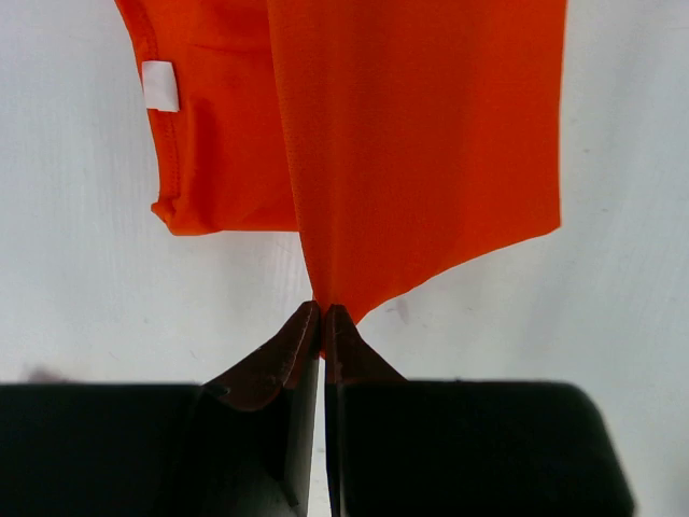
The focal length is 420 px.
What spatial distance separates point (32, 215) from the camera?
0.866 feet

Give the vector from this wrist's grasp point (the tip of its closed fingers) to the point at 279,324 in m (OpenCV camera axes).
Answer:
(-0.036, 0.024, 0.138)

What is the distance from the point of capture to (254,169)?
9.22 inches

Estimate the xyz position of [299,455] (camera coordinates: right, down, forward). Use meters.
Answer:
(-0.007, 0.034, 0.076)

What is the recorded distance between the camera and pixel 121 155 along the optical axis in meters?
0.252

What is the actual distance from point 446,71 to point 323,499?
20.5cm

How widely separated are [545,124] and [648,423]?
0.237 metres

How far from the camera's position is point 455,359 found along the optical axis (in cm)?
29.3

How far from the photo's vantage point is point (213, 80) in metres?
0.218

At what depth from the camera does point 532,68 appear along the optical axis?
0.225 metres

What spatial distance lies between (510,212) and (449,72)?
9.1 centimetres

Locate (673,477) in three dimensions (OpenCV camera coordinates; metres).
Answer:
(0.257, 0.164, 0.322)

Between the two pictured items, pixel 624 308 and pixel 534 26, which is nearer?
pixel 534 26

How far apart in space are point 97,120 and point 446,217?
0.693ft

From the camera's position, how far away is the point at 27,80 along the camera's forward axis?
23.9cm

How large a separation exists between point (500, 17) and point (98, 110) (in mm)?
228

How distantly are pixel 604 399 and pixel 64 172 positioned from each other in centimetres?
39.5

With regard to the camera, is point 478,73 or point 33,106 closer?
point 478,73

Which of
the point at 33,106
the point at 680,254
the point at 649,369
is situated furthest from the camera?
the point at 649,369

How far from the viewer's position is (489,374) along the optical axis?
0.973 feet

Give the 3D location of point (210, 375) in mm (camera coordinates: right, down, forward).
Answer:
(-93, 79, 300)

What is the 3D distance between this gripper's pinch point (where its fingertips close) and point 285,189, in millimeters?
109

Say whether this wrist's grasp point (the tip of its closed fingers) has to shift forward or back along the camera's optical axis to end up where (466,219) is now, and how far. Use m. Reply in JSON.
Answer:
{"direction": "forward", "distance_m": 0.097}

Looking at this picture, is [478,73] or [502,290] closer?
[478,73]

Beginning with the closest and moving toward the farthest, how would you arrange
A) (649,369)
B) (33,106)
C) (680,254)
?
(33,106), (680,254), (649,369)

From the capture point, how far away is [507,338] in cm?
28.8

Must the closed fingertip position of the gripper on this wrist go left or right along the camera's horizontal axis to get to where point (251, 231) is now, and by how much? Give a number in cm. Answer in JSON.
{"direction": "left", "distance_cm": 5.1}
